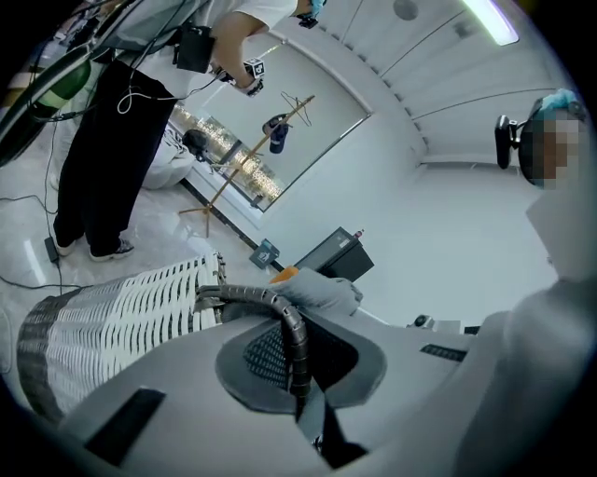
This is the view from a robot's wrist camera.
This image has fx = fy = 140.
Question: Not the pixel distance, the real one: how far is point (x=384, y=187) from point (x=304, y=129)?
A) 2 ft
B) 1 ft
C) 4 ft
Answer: C) 4 ft

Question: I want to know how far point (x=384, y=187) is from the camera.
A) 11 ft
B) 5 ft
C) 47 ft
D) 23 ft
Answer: B) 5 ft

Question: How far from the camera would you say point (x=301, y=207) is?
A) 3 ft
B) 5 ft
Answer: B) 5 ft

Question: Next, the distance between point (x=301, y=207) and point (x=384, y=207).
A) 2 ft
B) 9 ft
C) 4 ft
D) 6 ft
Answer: C) 4 ft

